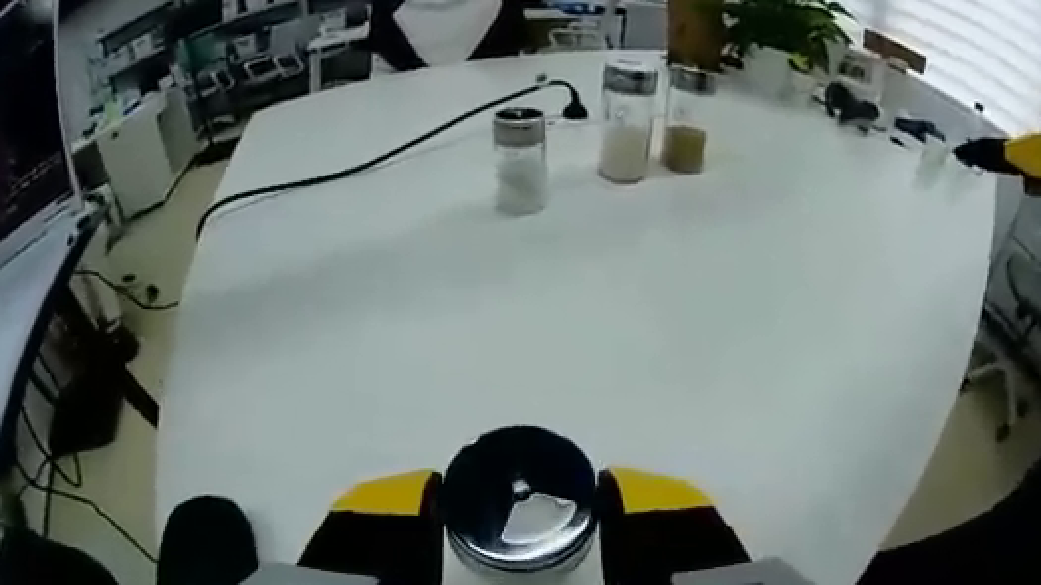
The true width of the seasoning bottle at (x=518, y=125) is 1.7 inches.
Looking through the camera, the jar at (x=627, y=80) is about 14.1 inches away.
